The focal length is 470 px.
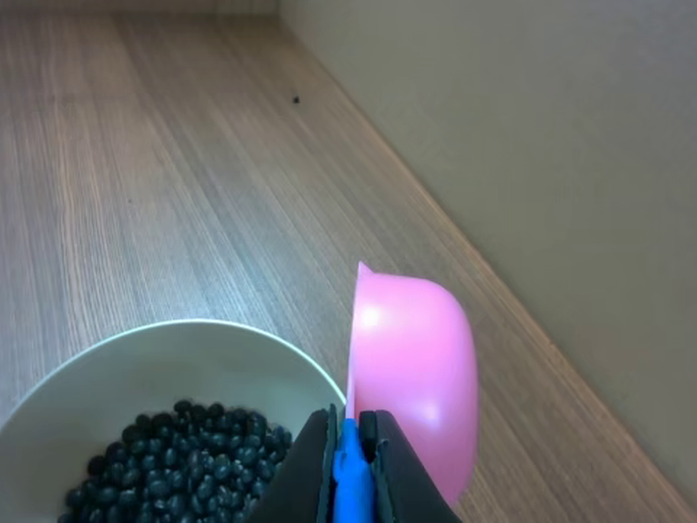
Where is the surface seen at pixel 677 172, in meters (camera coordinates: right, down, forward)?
(0.221, -0.060, 0.311)

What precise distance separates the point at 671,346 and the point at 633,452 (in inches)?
3.58

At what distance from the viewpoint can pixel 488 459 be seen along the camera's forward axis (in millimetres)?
339

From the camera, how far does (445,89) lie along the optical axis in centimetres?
49.5

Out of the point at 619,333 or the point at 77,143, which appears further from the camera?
the point at 77,143

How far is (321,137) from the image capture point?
1.929ft

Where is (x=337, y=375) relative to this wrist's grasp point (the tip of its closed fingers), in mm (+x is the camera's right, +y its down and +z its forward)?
(-9, 54, 270)

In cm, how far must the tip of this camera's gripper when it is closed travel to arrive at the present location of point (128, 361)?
19.6

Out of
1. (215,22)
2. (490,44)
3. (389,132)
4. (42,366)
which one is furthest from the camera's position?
(215,22)

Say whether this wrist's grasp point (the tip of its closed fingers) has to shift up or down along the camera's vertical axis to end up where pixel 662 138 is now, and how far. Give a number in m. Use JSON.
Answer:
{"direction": "up", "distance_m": 0.118}

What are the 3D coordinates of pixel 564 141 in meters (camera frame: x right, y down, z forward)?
(0.177, -0.098, 0.383)

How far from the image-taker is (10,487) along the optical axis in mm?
208

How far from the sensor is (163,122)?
1.805 feet

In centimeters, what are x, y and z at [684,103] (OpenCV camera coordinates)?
(21.7, -10.2, 29.9)

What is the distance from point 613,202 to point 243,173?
0.36m

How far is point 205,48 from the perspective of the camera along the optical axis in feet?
2.28

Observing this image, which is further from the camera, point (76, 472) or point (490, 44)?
point (490, 44)

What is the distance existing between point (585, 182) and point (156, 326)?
33.1 centimetres

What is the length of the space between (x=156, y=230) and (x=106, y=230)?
42mm

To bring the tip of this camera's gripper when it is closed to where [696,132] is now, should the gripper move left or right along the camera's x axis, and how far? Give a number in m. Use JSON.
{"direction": "right", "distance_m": 0.222}

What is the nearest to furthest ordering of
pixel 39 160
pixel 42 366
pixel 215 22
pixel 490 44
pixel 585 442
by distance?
1. pixel 42 366
2. pixel 585 442
3. pixel 490 44
4. pixel 39 160
5. pixel 215 22

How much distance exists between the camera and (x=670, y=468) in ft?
1.16

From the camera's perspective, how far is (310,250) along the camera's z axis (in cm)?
45.0

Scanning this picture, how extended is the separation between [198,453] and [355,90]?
530 mm

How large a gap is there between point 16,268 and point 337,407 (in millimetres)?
304

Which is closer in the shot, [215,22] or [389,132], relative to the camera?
[389,132]

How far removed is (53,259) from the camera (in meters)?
0.39
